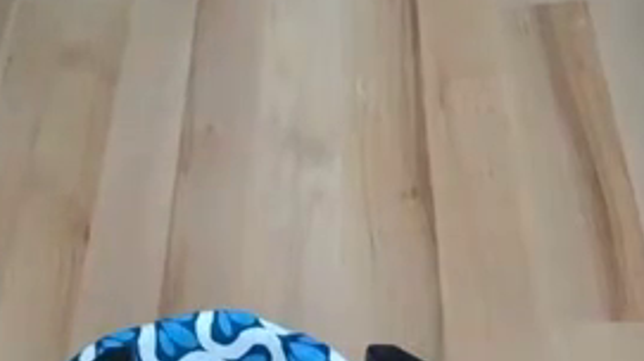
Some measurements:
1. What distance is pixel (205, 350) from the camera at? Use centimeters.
About 33.4 cm.
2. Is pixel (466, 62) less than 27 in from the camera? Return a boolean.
true
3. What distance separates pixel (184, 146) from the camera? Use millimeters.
About 444 mm from the camera.
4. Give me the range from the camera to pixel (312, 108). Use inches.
Looks like 17.8 in.
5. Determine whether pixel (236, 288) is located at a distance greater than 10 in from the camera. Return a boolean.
true
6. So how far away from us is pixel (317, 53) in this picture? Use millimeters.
476 mm from the camera.
